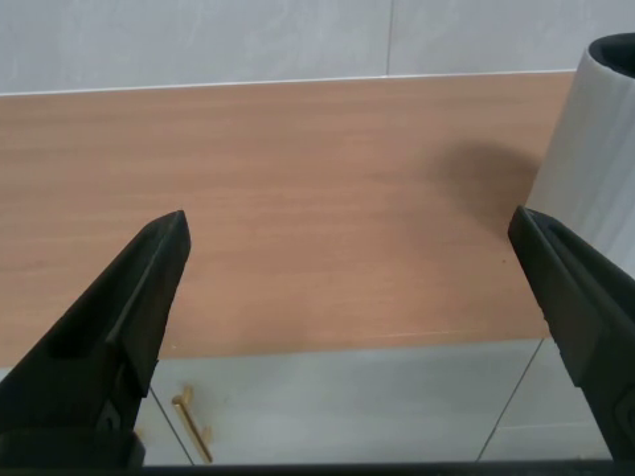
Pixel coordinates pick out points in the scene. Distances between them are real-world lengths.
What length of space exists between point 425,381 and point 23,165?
0.620 meters

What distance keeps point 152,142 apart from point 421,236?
0.436 metres

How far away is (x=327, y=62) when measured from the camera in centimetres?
81.9

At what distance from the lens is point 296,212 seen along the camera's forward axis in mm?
521

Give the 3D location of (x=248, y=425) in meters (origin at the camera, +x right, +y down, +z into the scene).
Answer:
(-0.081, 0.218, 0.497)

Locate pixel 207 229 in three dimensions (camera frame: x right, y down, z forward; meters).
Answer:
(-0.128, -0.010, 0.500)

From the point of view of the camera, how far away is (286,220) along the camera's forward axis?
51.0cm

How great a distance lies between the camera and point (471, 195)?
54.5 centimetres

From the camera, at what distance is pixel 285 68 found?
2.695 feet

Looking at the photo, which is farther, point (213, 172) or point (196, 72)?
point (196, 72)

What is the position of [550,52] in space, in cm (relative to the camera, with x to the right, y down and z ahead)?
(45.9, -36.6, 83.2)

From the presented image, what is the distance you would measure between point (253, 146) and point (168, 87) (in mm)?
303

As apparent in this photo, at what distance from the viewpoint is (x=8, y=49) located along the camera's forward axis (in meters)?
0.764

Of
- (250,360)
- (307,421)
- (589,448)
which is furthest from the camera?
(589,448)

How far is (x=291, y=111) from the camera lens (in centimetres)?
73.3

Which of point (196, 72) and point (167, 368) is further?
point (196, 72)

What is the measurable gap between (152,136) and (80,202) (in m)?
0.179

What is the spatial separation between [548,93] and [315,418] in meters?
0.701

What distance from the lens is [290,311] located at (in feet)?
1.337

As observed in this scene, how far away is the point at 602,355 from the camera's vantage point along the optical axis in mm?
87

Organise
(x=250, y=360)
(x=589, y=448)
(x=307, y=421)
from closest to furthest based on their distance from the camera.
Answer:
(x=250, y=360), (x=307, y=421), (x=589, y=448)

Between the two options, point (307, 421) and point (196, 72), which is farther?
point (196, 72)

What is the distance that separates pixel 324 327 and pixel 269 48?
0.597m
